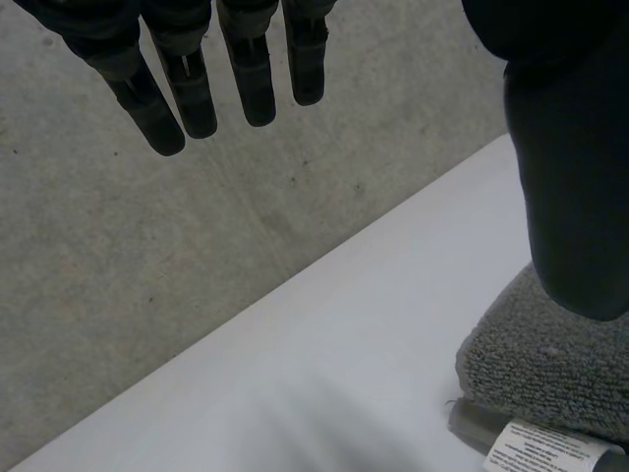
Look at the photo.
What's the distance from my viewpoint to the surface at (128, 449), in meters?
0.423 meters
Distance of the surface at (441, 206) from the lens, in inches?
25.7 inches
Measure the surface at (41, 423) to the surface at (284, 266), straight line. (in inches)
16.8 inches
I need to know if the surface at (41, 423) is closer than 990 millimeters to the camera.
yes
